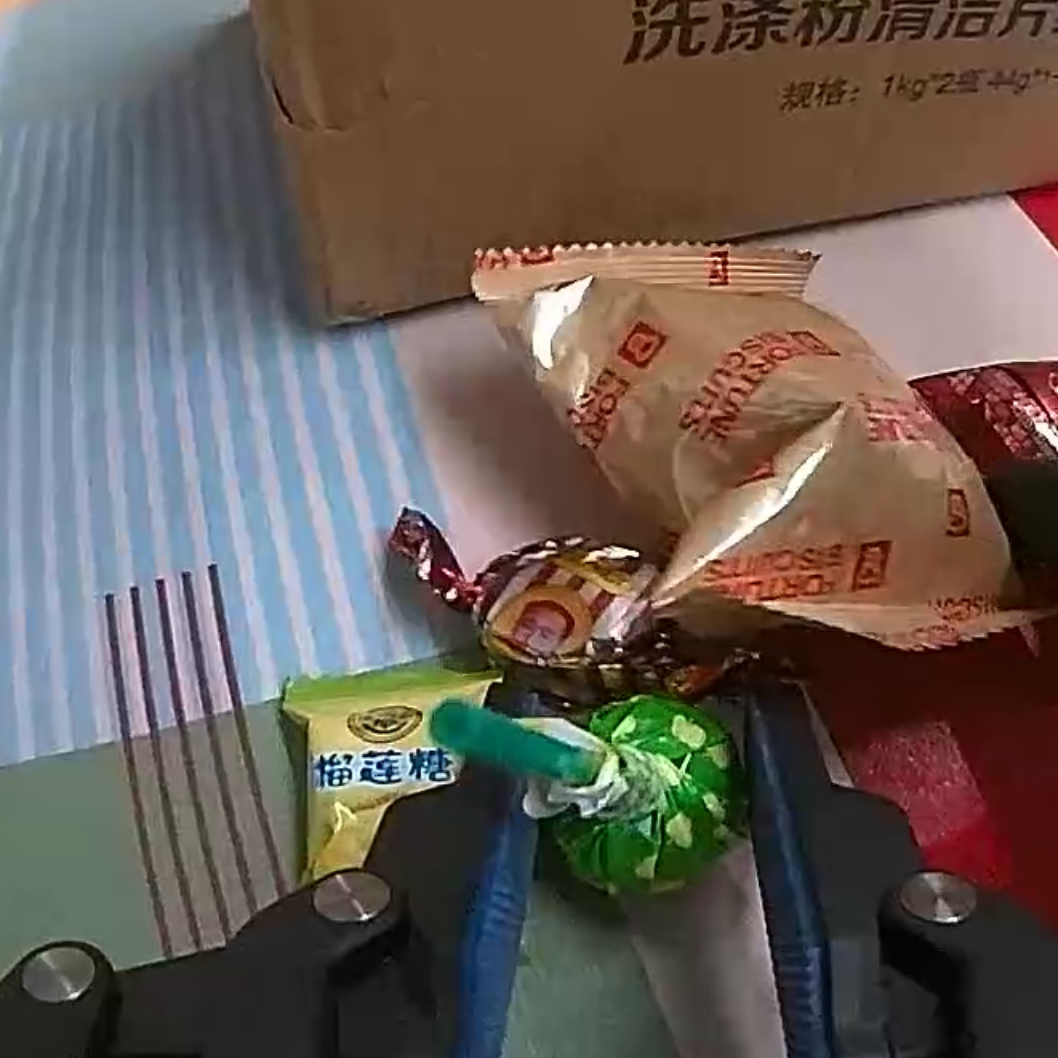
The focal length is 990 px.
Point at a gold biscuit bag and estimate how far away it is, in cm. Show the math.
Pixel: (737, 413)
Edge pixels: (633, 505), (887, 366)
Size in pixels = sqrt((887 - 633)^2 + (505 - 366)^2) = 290 px
Actual size: about 3.9 cm
Depth = focal length * actual size / size in pixels = 990 * 3.9 / 290 = 13.3 cm
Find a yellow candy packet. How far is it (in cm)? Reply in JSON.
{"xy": [373, 753], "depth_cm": 11.8}
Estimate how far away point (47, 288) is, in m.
0.173
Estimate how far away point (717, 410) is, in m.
0.125
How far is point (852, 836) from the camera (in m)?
0.087
